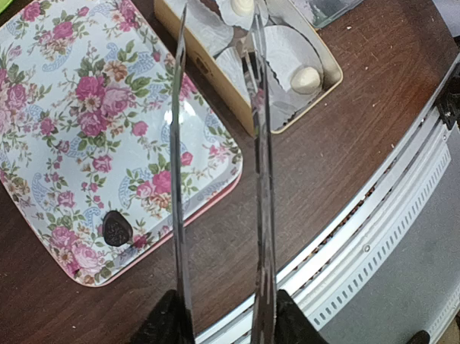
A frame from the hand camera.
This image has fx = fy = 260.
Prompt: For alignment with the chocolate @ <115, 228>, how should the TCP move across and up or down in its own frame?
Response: 10.2 cm to the left and 5.3 cm down

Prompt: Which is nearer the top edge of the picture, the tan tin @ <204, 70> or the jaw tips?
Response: The tan tin @ <204, 70>

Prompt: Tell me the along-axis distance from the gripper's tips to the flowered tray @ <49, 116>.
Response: About 15.1 cm

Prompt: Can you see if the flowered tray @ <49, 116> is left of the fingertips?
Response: Yep

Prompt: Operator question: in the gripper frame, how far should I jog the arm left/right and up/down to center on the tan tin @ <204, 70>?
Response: 2.3 cm to the left and 7.6 cm up

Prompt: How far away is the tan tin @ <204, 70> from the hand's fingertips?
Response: About 21.2 cm

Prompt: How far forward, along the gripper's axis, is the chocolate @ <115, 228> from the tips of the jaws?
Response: About 11.2 cm

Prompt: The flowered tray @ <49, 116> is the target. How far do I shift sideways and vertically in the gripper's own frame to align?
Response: 17.7 cm to the left and 4.7 cm up

